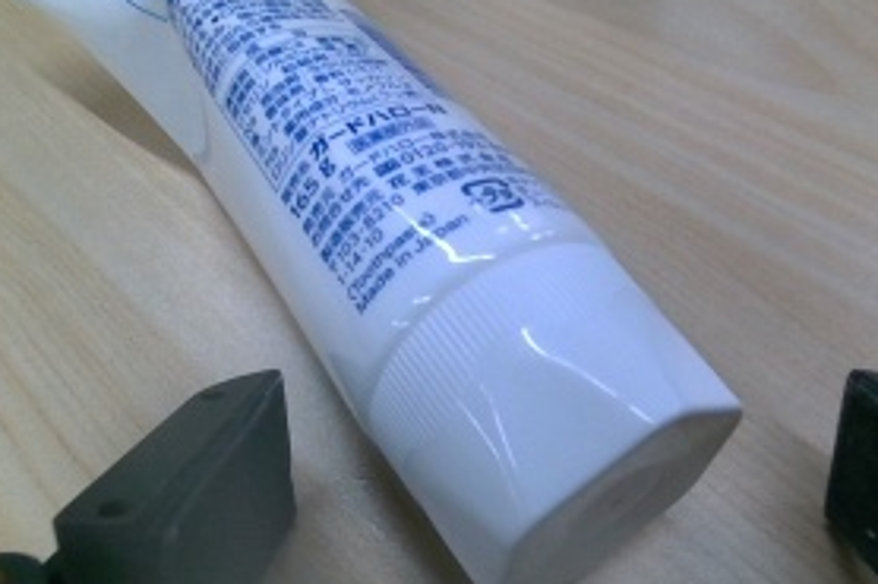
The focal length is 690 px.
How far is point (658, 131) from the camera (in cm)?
14.1
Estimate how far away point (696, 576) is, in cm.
9.9
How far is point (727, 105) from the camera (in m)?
0.145
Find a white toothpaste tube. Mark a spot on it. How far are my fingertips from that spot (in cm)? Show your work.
Where the fingertips would meet: at (552, 408), depth: about 11.2 cm
White toothpaste tube: at (547, 411), depth: about 7.1 cm
Ahead = object depth - fingertip depth = 7.1 - 11.2 = -4.1 cm
Right of the fingertips: about -0.4 cm
Down from the fingertips: about -0.2 cm
Distance = sqrt(ahead^2 + right^2 + down^2) = sqrt((-4.1)^2 + (-0.4)^2 + (-0.2)^2) = 4.1 cm
